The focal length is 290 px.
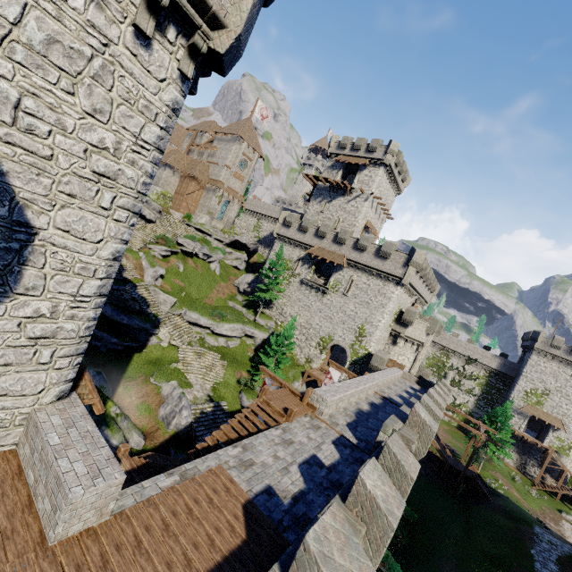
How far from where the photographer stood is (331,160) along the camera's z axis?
1850 inches

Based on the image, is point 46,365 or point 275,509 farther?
point 275,509

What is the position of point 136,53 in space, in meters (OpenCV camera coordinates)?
(-2.86, -4.45, 5.46)

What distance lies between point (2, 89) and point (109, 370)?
24.7 metres

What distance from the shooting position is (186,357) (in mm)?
28359

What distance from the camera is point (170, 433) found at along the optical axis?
70.5 feet

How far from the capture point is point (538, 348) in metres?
49.3

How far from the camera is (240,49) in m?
6.75

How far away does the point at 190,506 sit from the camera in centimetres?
684

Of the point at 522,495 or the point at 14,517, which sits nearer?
the point at 14,517

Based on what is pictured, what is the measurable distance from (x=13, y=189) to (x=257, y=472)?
9.27 meters

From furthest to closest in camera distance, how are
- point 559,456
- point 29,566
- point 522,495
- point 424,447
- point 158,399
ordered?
point 559,456, point 522,495, point 158,399, point 424,447, point 29,566

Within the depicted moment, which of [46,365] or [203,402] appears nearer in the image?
[46,365]

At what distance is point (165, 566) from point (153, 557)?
11.6 inches

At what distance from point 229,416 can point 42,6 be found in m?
26.0

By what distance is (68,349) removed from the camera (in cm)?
650

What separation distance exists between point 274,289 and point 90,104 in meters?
33.4

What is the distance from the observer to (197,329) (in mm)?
32812

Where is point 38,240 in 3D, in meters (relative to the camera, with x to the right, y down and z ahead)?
(-4.66, -0.85, 5.39)

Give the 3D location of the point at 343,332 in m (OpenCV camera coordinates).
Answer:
(7.11, 5.78, 35.25)

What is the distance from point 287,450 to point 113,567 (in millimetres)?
6369

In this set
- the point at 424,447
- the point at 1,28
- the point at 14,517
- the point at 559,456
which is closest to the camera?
the point at 1,28

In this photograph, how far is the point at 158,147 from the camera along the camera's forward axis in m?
6.46
